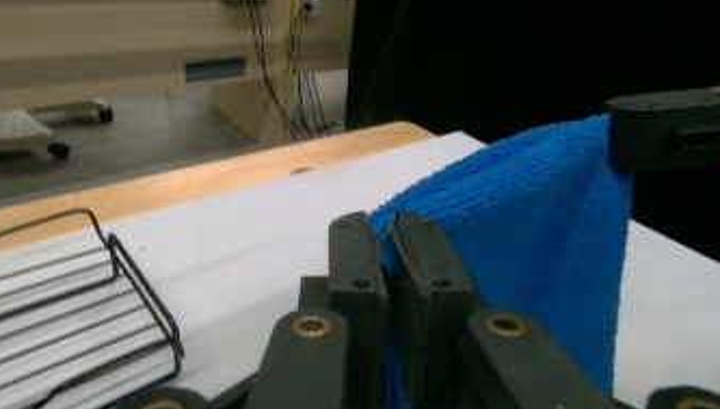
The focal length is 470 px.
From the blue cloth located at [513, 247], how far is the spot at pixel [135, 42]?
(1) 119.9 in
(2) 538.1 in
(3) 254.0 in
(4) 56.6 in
4
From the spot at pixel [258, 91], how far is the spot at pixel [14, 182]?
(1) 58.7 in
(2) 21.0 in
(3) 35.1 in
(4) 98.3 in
3
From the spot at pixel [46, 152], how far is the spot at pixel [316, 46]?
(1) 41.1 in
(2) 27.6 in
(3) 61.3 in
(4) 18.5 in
1
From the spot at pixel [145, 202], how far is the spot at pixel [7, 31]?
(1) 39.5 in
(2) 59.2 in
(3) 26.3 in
1
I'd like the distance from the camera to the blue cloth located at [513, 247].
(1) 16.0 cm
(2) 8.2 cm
1
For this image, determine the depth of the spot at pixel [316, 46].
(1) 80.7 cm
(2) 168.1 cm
2
